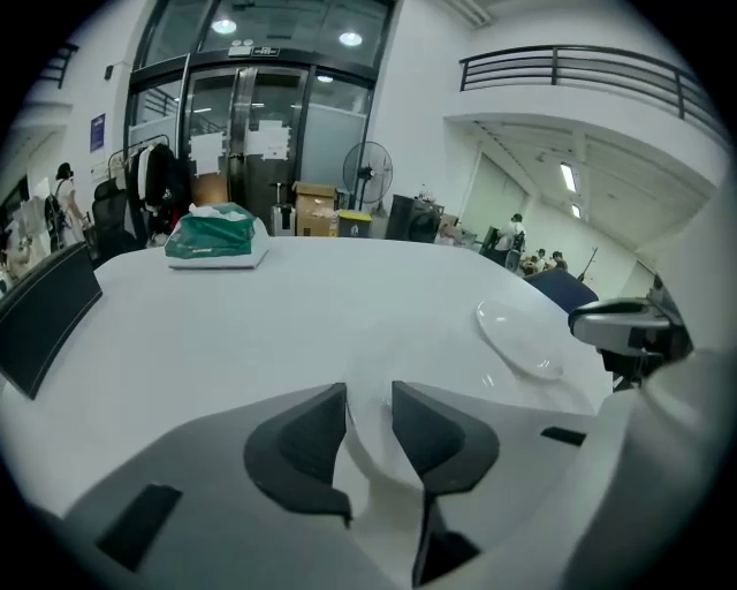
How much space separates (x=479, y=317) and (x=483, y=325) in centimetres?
1.6

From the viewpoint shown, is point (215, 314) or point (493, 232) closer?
point (215, 314)

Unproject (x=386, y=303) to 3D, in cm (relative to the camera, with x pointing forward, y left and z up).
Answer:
(22.6, -2.5, -0.7)

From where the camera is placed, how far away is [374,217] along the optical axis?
8.153 feet

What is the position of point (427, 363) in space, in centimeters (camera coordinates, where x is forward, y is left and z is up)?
(15.7, -5.8, -6.3)

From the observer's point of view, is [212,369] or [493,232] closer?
[212,369]

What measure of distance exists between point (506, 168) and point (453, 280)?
5023mm

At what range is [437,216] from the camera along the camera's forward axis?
2.217m

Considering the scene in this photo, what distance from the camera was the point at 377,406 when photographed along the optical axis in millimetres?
118

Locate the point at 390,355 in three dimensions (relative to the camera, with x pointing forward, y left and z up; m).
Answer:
(0.158, -0.022, -0.054)

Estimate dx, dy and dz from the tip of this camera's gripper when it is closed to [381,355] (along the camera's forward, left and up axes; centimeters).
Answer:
(4.6, -0.5, 0.0)

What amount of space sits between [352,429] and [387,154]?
9.498 ft

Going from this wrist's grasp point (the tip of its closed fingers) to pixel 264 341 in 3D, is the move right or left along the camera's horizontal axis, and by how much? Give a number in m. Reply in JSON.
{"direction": "left", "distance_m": 0.103}

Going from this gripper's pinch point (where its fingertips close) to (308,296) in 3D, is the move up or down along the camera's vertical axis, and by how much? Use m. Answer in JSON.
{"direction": "up", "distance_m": 0.055}

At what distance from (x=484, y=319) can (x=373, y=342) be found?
17.4 cm

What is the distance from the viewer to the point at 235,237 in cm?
21.7

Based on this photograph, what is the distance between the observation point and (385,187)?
233.9 cm

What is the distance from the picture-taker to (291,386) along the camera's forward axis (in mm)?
117

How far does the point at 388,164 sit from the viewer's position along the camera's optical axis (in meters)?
2.143

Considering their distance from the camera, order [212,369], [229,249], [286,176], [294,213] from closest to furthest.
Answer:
[212,369]
[229,249]
[294,213]
[286,176]

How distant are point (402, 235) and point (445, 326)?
7.447ft

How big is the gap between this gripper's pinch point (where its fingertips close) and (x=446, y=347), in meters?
0.104

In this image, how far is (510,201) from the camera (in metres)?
3.548

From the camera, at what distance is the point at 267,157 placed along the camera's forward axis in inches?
68.88

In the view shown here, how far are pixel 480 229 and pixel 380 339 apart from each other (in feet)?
15.989

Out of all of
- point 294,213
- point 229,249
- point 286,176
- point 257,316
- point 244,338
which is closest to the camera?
point 244,338

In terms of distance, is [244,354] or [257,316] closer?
[244,354]
